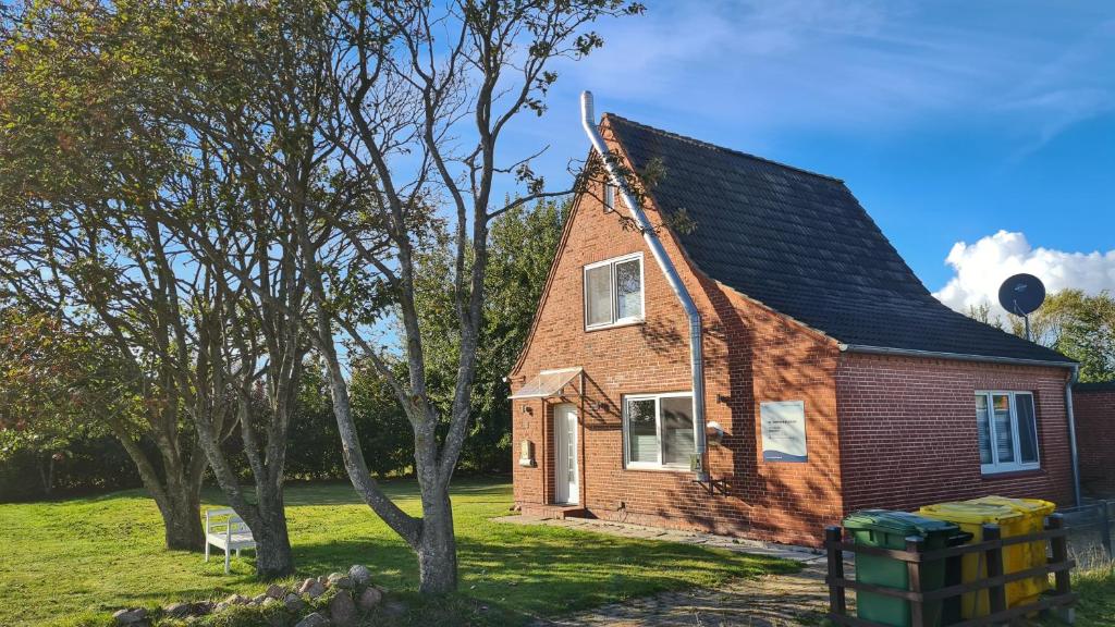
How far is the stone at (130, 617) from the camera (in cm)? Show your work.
Endpoints: (113, 619), (148, 614)
Physical size ≈ 34.6 cm
Size in pixels = √((148 − 113)² + (619 − 614)²) = 35 px
Focal length ≈ 820 px
Depth = focal length × physical size / size in pixels = 820 × 34.6 / 35 = 810.6 cm
